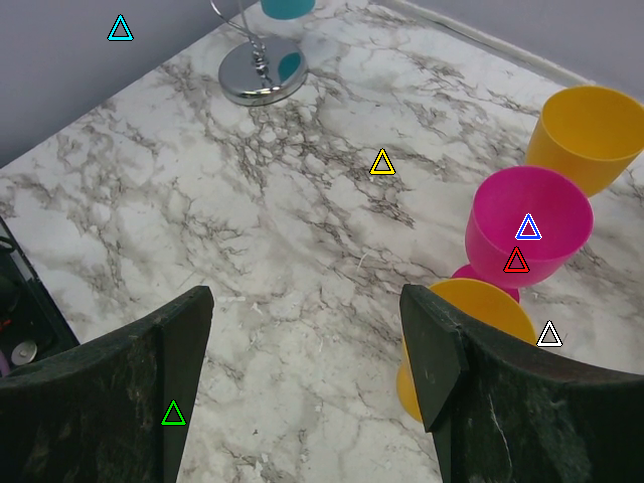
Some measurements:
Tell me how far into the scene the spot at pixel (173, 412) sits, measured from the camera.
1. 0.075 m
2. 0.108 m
2. 0.108 m
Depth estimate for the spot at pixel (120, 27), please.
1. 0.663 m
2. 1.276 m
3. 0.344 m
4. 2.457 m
1. 0.663 m
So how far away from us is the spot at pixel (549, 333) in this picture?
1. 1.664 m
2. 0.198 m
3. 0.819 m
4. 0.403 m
4. 0.403 m
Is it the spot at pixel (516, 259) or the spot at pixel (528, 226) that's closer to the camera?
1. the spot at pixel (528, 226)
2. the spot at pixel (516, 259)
2. the spot at pixel (516, 259)
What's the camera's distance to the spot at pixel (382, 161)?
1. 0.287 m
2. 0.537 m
2. 0.537 m
